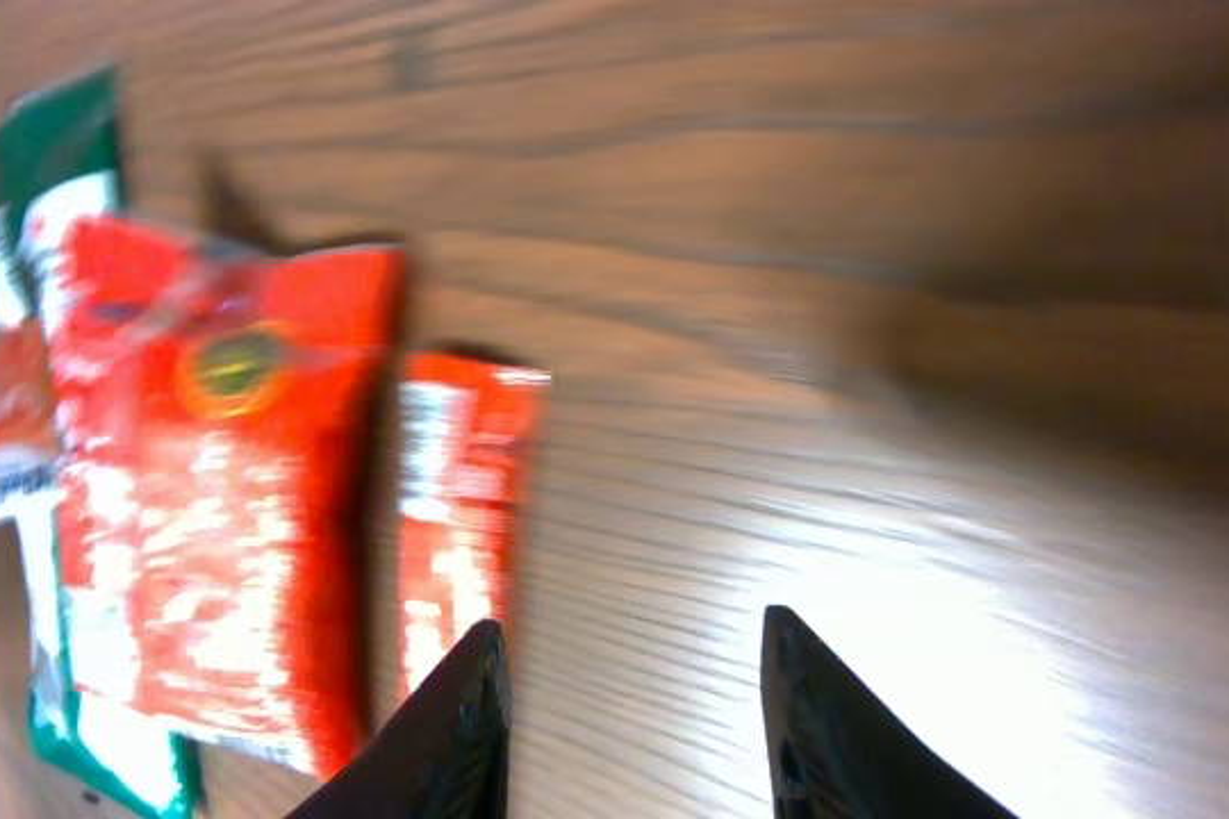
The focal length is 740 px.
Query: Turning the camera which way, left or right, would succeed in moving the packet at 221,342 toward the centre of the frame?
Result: Left
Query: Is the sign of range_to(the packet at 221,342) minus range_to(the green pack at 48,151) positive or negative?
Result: Negative
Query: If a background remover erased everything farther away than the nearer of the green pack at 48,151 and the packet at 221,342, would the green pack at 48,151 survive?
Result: No
